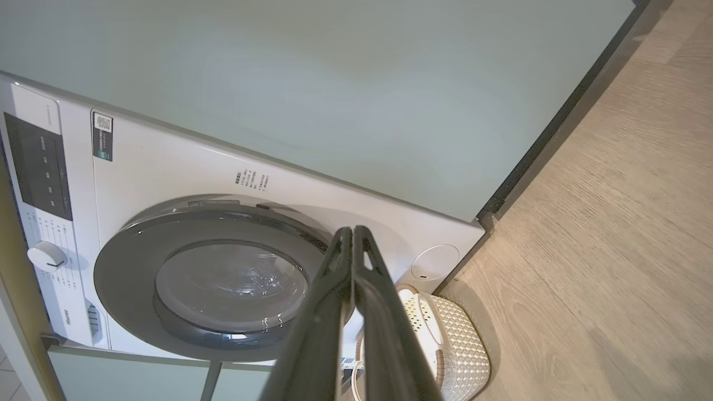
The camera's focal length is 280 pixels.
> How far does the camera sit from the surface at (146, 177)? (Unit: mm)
390
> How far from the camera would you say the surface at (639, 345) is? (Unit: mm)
330
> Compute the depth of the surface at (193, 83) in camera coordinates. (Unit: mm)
337
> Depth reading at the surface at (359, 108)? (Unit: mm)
390
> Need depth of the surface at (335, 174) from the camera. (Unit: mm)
441
